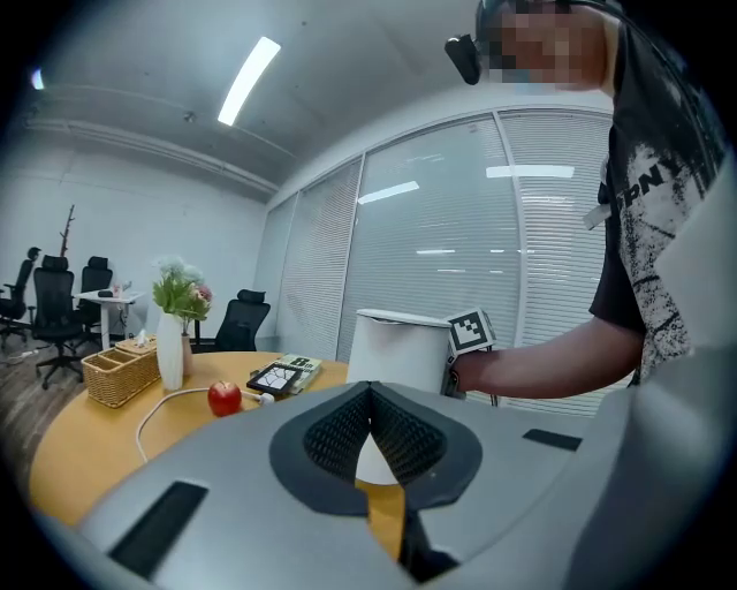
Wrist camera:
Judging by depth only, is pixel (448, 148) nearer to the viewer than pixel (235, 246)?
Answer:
Yes
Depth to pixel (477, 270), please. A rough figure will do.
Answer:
Approximately 0.8 m.
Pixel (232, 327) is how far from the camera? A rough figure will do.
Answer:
I'd say 1.5 m.
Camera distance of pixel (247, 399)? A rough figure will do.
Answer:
Around 0.4 m.
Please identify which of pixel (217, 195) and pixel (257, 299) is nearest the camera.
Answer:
pixel (257, 299)
